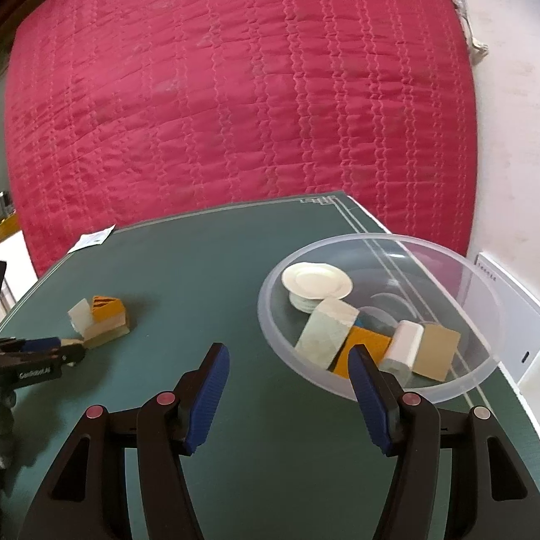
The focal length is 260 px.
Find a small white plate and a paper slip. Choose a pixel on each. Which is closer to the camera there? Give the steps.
Small white plate: at (308, 280), depth ≈ 24.6 cm
Paper slip: at (93, 239), depth ≈ 55.4 cm
Comparison: 24.6 < 55.4
Closer: small white plate
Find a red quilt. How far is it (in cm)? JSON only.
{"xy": [141, 109], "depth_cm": 49.0}
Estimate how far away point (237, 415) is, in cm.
15.9
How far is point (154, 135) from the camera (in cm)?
53.4
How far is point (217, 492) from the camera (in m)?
0.111
